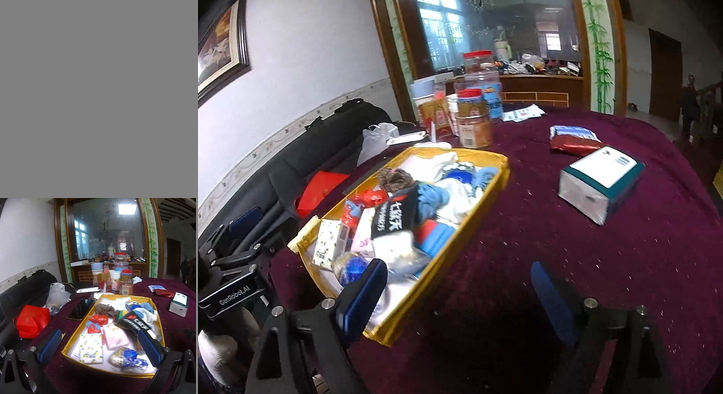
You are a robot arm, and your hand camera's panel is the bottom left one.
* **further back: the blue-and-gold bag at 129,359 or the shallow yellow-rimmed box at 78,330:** shallow yellow-rimmed box
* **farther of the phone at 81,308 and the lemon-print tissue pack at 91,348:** phone
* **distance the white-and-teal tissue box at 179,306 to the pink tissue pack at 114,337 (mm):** 300
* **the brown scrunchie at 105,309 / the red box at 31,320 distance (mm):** 633
